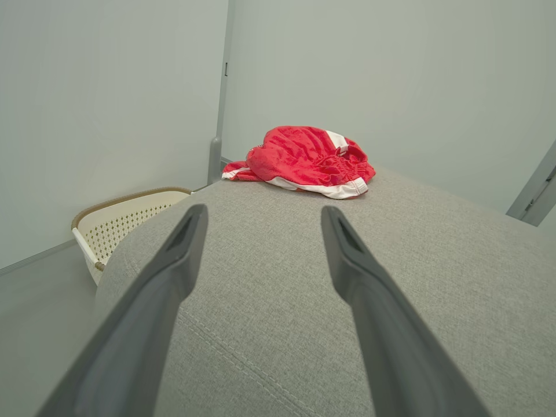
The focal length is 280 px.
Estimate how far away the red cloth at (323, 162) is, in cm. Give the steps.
Actual size ≈ 20.8 cm
Endpoints: (251, 149), (375, 172)
Apparent size = √((375 - 251)² + (172 - 149)²) = 126 px
Depth = focal length × actual size / apparent size = 280 × 20.8 / 126 = 46.2 cm
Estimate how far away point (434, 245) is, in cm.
33.6
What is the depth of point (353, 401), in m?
0.200
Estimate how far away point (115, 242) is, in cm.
71.0
